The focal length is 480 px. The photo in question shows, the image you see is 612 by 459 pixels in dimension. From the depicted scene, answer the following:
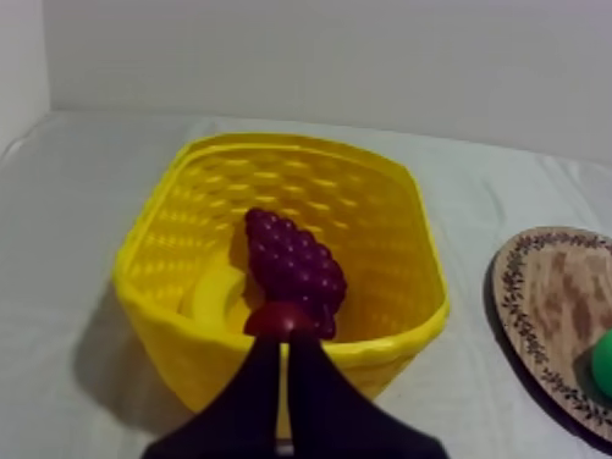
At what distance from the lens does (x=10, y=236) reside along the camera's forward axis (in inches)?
16.85

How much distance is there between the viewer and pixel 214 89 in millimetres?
683

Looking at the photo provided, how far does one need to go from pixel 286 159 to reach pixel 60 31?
48.5cm

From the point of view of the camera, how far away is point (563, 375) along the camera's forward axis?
35.1cm

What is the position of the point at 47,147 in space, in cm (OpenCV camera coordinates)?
(-36.6, -11.9, 59.3)

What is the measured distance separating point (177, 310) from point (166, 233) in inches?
2.24

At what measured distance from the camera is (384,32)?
63.6 centimetres

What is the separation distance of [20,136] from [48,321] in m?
0.38

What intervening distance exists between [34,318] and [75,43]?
1.575 feet

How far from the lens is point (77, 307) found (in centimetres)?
36.2

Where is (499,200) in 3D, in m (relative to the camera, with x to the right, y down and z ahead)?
(0.254, -0.038, 0.584)

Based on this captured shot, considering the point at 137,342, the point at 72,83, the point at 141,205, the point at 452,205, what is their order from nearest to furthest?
the point at 137,342
the point at 141,205
the point at 452,205
the point at 72,83

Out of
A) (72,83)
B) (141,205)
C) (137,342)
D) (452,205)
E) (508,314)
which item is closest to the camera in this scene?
(137,342)

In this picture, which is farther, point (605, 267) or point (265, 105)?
point (265, 105)

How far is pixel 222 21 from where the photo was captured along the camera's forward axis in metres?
0.62

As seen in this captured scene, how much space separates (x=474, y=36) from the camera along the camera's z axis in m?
0.63

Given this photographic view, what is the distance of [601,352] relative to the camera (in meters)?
0.34

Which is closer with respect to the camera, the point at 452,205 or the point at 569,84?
the point at 452,205

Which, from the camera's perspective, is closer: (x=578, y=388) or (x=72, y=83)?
(x=578, y=388)

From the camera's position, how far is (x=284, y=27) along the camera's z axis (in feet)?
2.07

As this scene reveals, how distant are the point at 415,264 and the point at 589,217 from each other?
1.380 ft

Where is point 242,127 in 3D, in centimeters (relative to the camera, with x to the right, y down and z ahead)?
(-9.1, -14.8, 67.3)

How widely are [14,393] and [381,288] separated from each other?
0.955 ft
